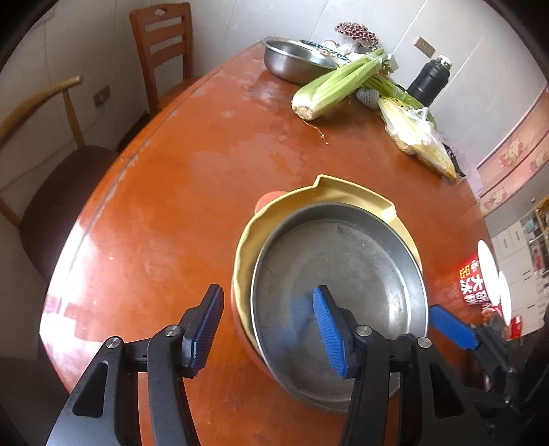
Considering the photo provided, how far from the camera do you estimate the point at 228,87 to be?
10.61 inches

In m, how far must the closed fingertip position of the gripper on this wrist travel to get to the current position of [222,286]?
0.04

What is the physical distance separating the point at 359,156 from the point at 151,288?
11.52 inches

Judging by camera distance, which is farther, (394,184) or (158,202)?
(394,184)

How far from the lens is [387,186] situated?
0.26 m

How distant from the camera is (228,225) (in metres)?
0.16

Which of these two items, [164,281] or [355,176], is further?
[355,176]

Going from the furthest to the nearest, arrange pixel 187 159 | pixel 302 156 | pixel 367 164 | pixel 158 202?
pixel 367 164, pixel 302 156, pixel 187 159, pixel 158 202

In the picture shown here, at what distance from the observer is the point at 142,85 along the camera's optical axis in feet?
2.69

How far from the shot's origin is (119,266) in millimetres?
124

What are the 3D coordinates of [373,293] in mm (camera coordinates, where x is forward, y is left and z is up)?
(136, -74, -42)

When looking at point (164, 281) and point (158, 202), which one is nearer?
point (164, 281)

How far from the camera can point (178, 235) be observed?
14.8 cm

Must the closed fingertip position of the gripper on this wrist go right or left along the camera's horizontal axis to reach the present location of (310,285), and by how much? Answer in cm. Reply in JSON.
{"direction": "right", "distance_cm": 2.6}

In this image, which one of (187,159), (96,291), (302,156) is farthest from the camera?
(302,156)

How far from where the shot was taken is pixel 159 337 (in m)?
0.07

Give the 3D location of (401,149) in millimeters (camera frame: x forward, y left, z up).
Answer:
(335, -258, 168)

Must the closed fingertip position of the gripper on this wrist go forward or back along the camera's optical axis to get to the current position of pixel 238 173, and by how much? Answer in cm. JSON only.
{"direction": "forward", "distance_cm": 6.1}

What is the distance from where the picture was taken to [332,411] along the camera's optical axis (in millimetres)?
83

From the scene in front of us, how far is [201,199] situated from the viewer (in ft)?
0.55

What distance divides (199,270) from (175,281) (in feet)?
0.06

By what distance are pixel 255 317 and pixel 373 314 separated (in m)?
0.08

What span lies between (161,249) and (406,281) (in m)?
0.18

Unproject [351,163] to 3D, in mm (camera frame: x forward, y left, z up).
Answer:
(253, -106, 94)

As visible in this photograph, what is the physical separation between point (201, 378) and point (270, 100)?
0.34 m

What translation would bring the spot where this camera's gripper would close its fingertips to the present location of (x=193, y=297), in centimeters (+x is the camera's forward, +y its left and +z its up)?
(0.1, 5.2, -0.8)

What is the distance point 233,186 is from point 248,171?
0.03 metres
